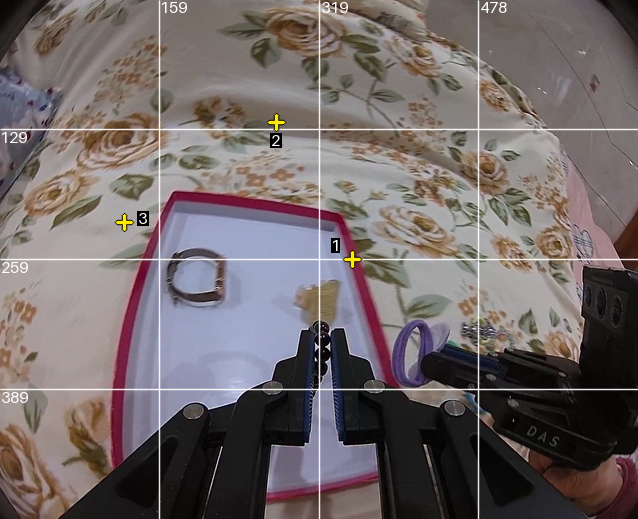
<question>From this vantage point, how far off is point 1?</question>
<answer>~284 millimeters.</answer>
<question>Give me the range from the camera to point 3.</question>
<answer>~256 millimeters.</answer>
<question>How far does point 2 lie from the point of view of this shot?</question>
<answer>~449 millimeters.</answer>
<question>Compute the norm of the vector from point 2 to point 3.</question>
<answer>~332 millimeters.</answer>
